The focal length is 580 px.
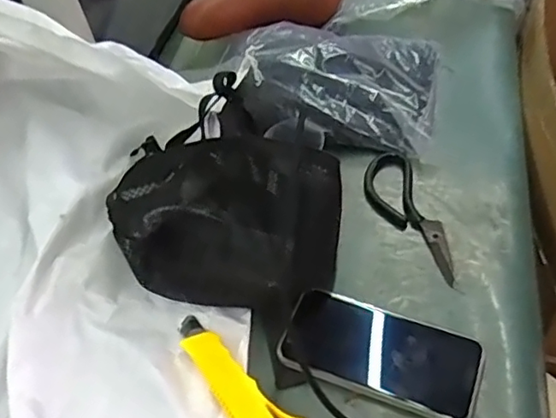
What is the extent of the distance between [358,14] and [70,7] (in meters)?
0.371

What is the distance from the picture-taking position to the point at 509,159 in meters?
0.627

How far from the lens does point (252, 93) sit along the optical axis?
0.677 meters

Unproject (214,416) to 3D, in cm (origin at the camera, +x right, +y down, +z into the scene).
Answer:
(-5.2, 16.8, 47.4)

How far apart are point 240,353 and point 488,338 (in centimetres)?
21.2

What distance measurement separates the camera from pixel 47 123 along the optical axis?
2.142 feet

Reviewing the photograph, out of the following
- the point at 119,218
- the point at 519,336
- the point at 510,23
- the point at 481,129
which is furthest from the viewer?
the point at 510,23

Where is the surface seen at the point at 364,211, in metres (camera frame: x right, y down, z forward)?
(0.090, 0.003, 0.607)

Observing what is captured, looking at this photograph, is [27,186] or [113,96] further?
[113,96]

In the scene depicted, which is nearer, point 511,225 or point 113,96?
point 511,225

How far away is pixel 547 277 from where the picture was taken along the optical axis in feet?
2.025

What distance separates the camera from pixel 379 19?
79.8 cm

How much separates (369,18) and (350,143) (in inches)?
9.42

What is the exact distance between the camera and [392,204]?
0.606m

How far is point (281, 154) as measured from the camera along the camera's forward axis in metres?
0.518

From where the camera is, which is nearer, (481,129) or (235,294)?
(235,294)

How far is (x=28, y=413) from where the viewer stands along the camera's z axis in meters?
0.473

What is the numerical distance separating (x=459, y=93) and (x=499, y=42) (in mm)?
124

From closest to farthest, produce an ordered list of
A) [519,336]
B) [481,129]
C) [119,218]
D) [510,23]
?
[519,336] < [119,218] < [481,129] < [510,23]

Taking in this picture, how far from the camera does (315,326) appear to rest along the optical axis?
0.519 metres

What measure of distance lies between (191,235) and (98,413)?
0.543 ft

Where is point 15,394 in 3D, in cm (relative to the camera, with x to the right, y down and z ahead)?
(-21.4, 15.1, 47.6)

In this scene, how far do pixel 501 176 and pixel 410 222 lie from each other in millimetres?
114
